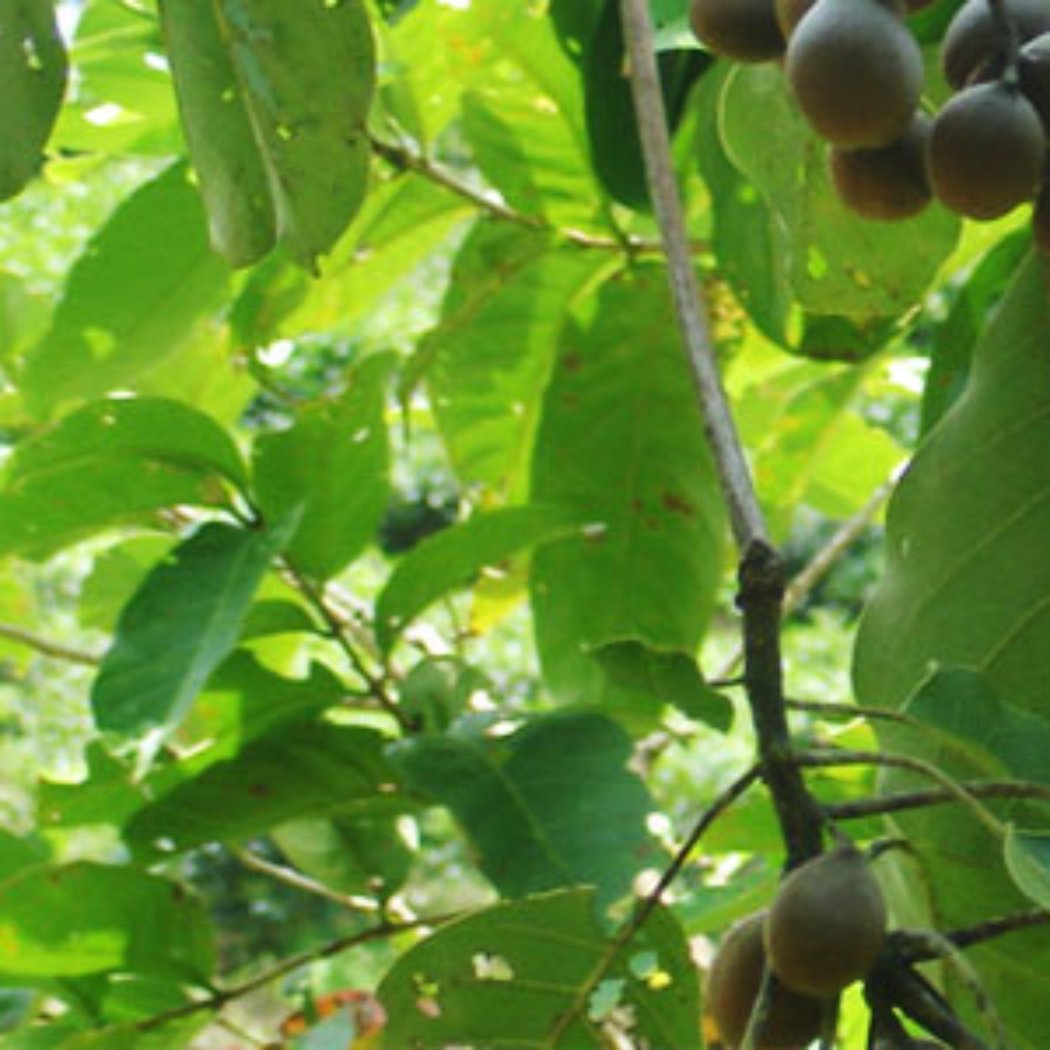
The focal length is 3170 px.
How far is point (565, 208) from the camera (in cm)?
93.2
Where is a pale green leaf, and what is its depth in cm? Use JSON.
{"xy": [110, 474], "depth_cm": 87.1}
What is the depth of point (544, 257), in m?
0.950
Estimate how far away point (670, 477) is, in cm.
93.7
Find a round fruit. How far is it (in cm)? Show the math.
Location: (827, 922)
Edges: (803, 988), (852, 848)
Size in the image = √((852 - 803)² + (988 - 848)²) = 148 px
Physical size ≈ 2.4 cm
Depth = focal length · physical size / size in the image = 3170 · 2.4 / 148 = 51.4 cm
